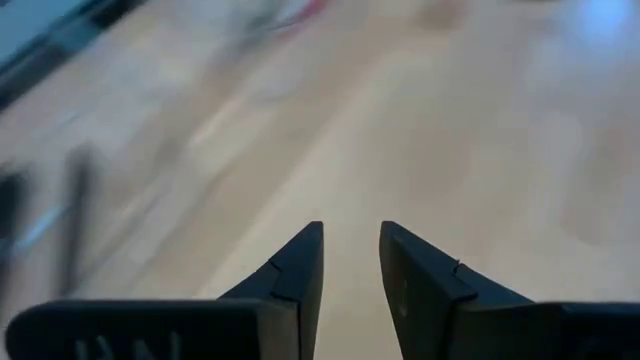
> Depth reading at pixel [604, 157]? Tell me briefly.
Somewhere near 34.5 centimeters.
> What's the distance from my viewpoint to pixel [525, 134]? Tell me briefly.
The depth is 34.2 centimeters.
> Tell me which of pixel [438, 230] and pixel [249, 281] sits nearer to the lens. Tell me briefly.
Pixel [249, 281] is nearer the lens.
